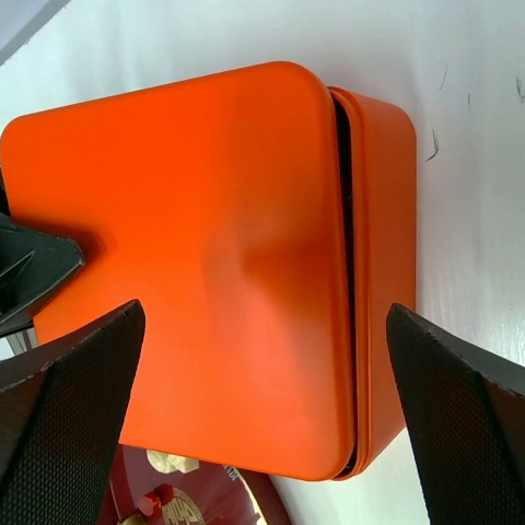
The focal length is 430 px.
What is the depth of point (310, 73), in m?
0.162
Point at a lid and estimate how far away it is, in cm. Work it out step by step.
Pixel: (194, 241)
Endpoints: (163, 86), (194, 457)
Span in the image = sqrt((194 - 163)^2 + (457 - 86)^2) = 372 px
True span: about 17.9 cm
Depth = focal length * true span / span in the image = 430 * 17.9 / 372 = 20.7 cm
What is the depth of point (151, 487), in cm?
43.0
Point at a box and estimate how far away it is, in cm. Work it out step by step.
Pixel: (385, 219)
Endpoints: (207, 77), (207, 461)
Span in the image = 461 - 77 = 384 px
True span: about 18.1 cm
Depth = focal length * true span / span in the image = 430 * 18.1 / 384 = 20.3 cm
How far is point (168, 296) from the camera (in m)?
0.202
